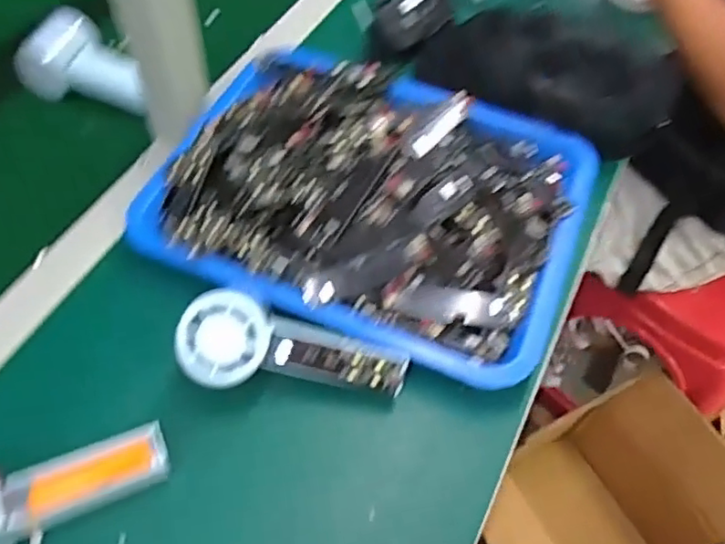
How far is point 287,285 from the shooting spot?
1.444 ft

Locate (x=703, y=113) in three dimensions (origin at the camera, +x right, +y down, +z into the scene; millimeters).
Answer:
(341, -158, 627)

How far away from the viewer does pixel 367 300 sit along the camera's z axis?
44.2cm

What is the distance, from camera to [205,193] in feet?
1.561

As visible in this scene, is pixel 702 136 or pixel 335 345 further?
pixel 702 136

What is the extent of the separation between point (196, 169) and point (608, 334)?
40.68 inches

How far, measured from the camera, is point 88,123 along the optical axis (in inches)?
25.79

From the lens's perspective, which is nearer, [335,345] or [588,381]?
[335,345]

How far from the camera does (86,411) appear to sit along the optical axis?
474 millimetres

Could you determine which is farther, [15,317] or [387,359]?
[15,317]

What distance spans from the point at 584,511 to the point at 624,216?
489 millimetres

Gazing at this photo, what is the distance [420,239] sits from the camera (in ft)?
1.465

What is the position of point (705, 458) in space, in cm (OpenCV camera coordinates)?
(48.0, 26.2, 87.9)

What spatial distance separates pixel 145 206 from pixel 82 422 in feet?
0.575

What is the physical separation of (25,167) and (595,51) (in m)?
0.597

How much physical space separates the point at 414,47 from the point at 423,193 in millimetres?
239

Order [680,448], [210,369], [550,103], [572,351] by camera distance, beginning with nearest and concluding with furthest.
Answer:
[210,369] < [550,103] < [680,448] < [572,351]

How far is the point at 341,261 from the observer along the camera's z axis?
451mm

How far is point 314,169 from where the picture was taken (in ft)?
1.514

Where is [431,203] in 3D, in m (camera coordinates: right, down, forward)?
(0.052, -0.051, 0.461)

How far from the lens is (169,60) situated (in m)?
0.474

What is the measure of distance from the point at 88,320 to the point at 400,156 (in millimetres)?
274

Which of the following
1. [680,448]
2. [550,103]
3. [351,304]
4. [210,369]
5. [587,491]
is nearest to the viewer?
[210,369]
